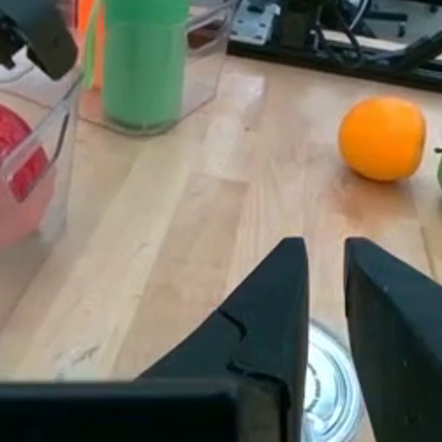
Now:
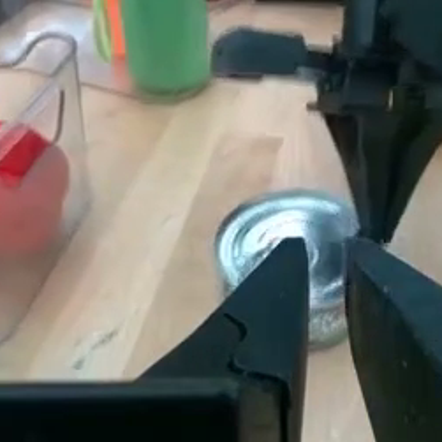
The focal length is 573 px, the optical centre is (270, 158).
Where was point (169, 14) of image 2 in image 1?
[154, 54]
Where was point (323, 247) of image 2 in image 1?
hidden
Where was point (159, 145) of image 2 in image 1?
[130, 175]
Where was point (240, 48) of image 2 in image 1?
moved
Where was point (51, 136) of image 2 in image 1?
[52, 153]
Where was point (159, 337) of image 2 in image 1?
[138, 355]
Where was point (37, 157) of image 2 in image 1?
[40, 173]
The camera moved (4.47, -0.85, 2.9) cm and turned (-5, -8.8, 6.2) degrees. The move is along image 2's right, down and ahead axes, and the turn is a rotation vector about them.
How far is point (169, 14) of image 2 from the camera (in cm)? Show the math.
Match in image 1: (154, 54)
Lens distortion: small
Without the rotation = (154, 54) rotated by (5, 8.8, -6.2) degrees = (229, 13)
Parallax in x = 229 − 169 = 60 px
Pixels from centre = 229 − 270 = -41 px
Depth = (focal length × move right − pixels from centre × move ahead) / parallax = (573 × 4.47 − (-41) × 2.9) / 60 = (2561.31 − (-118.9)) / 60 = 2680.21 / 60 = 44.7 cm
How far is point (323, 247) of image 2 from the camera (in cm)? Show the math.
Match in image 1: hidden, so can't triangulate
Depth by eye ≈ 29.9 cm
